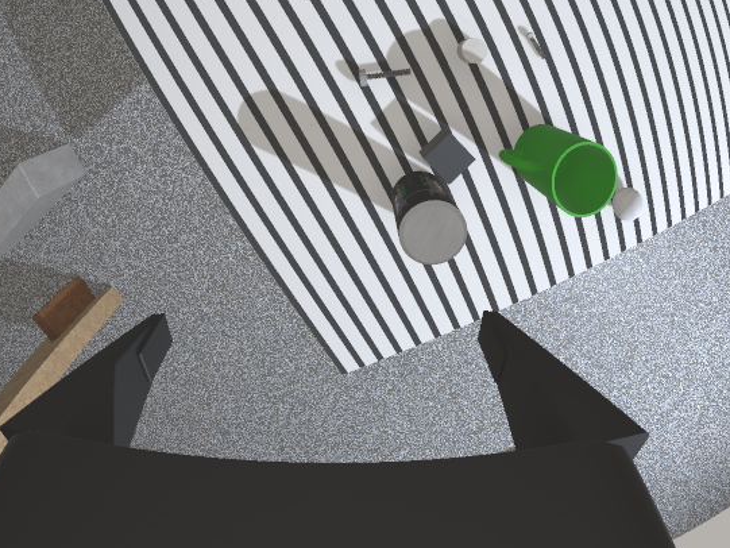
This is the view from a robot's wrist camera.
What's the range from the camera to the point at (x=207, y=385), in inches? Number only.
60.2
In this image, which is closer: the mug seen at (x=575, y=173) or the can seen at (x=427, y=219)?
can
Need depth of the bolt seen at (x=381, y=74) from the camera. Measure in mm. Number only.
409
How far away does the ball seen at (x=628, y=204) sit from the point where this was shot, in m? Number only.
0.445
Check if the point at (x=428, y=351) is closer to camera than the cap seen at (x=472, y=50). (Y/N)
N.
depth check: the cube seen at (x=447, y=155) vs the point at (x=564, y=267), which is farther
point at (x=564, y=267)
